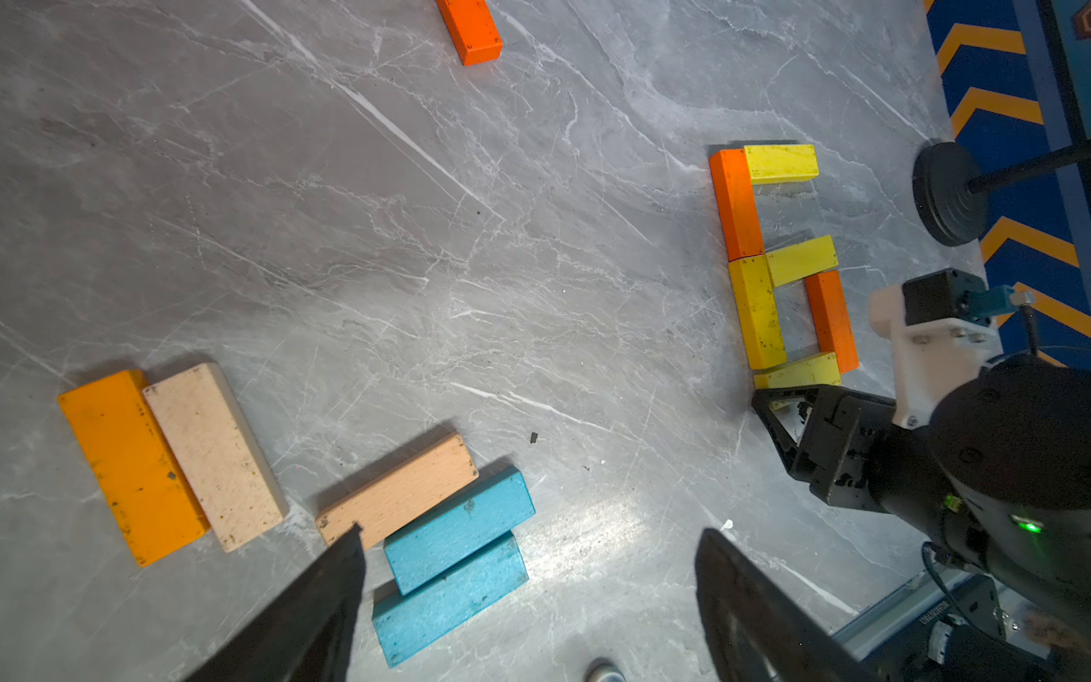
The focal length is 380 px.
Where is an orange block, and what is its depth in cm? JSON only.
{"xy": [130, 458], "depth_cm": 18.6}
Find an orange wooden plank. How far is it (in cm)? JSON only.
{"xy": [729, 166], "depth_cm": 33.1}
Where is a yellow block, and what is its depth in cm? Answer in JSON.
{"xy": [752, 285], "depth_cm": 32.7}
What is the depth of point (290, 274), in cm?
22.8
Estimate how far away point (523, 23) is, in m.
0.294
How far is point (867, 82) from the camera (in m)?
0.431
